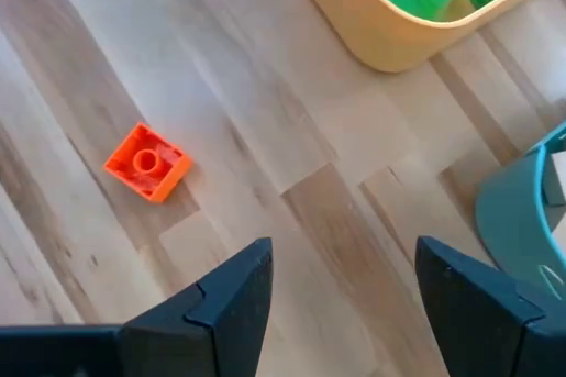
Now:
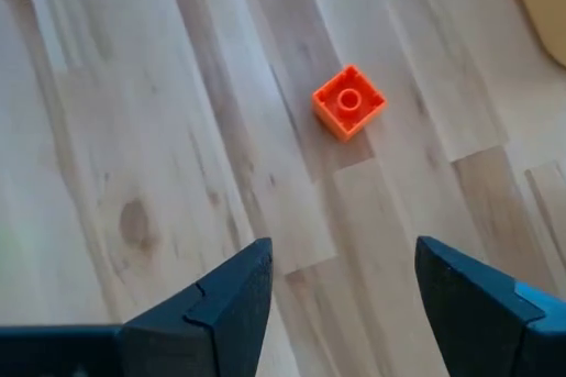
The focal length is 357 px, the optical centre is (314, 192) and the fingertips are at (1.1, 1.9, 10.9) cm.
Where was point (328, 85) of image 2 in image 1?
[118, 151]
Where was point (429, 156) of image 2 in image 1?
[257, 194]
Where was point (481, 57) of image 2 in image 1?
[295, 79]
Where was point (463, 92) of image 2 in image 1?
[282, 120]
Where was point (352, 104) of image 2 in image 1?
[151, 164]
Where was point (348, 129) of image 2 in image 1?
[151, 191]
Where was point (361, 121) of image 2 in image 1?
[161, 183]
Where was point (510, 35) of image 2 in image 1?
[320, 49]
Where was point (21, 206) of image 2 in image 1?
out of view
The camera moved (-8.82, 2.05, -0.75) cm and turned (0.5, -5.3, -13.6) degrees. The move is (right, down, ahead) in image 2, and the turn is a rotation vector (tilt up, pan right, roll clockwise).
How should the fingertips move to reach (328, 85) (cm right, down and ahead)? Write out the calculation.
Match in image 1: (118, 151)
Lens distortion: small
With the camera's turn undone = (118, 151) rotated by (-0.5, 5.3, 13.6) degrees = (173, 117)
Disparity in x = 173 - 328 = -155 px
Pixels from centre = 173 - 314 = -141 px
Depth = (focal length × move right - pixels from centre × move ahead) / disparity = (357 × (-8.82) - (-141) × (-0.75)) / (-155) = (-3148.74 - 105.75) / (-155) = -3254.49 / (-155) = 21.0 cm
Right of the camera = (x - centre x) × depth / focal length = (328 - 314) × 21.0 / 357 = 0.8 cm
Down from the camera = (y - centre y) × depth / focal length = (85 - 192) × 21.0 / 357 = -6.3 cm
From the fingertips = (right, down, depth) - fingertips = (0.8, -6.3, 21.0) - (1.1, 1.9, 10.9) = (-0.3, -8.2, 10.1) cm
Would the fingertips close on that exact spot? no
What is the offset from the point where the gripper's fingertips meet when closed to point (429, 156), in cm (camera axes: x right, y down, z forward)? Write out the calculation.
Match in image 1: (257, 194)
Lens distortion: small
With the camera's turn undone = (257, 194) rotated by (-0.5, 5.3, 13.6) degrees = (291, 188)
Disparity in x = 291 - 429 = -138 px
Pixels from centre = 291 - 314 = -23 px
Depth = (focal length × move right - pixels from centre × move ahead) / disparity = (357 × (-8.82) - (-23) × (-0.75)) / (-138) = (-3148.74 - 17.25) / (-138) = -3165.99 / (-138) = 22.9 cm
Right of the camera = (x - centre x) × depth / focal length = (429 - 314) × 22.9 / 357 = 7.4 cm
Down from the camera = (y - centre y) × depth / focal length = (156 - 192) × 22.9 / 357 = -2.3 cm
From the fingertips = (right, down, depth) - fingertips = (7.4, -2.3, 22.9) - (1.1, 1.9, 10.9) = (6.3, -4.2, 12.0) cm
Would the fingertips close on that exact spot? no
